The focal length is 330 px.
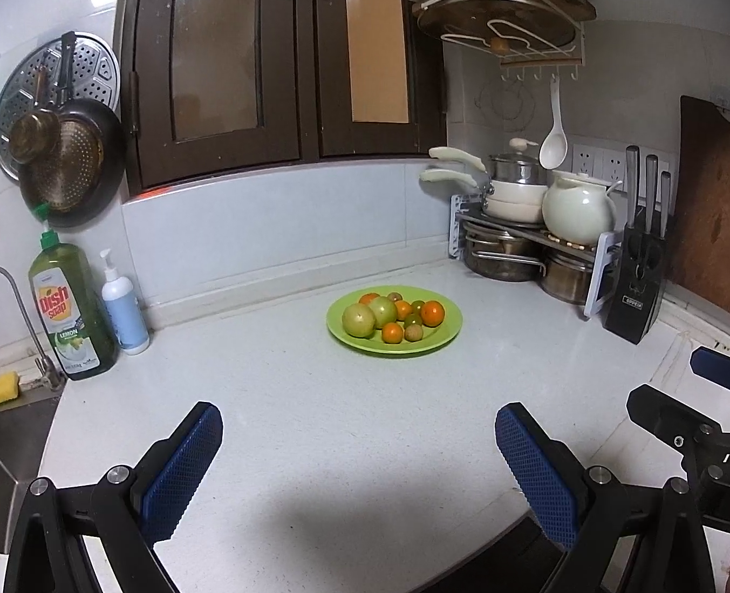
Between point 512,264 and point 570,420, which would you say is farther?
point 512,264

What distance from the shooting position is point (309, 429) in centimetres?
34.2

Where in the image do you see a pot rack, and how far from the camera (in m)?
(563, 243), 0.539 m

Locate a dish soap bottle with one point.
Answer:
[72,311]

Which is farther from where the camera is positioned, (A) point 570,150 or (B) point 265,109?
(A) point 570,150

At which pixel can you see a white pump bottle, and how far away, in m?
(124,311), 0.437 m

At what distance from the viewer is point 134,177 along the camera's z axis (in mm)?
495

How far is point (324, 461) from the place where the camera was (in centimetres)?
30.3

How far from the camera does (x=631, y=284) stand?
44.4 cm

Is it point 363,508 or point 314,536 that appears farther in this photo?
point 363,508

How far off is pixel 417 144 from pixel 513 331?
52.4 cm

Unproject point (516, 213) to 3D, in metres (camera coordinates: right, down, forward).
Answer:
(0.325, -0.179, 0.644)

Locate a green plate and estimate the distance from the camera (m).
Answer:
[444, 341], 0.463 m

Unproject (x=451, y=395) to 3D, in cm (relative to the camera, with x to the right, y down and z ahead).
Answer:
(10.7, 12.1, 38.5)

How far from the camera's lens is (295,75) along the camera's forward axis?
22.67 inches

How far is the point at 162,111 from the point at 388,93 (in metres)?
0.515

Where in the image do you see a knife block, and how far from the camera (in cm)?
[638, 279], 42.6 cm

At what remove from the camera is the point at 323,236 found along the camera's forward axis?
67.7 centimetres

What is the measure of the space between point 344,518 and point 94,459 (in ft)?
1.024

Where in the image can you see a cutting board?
[724, 214]

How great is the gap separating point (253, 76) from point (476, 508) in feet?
2.582

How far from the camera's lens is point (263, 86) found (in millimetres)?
554

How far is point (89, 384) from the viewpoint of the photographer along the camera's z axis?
15.27 inches
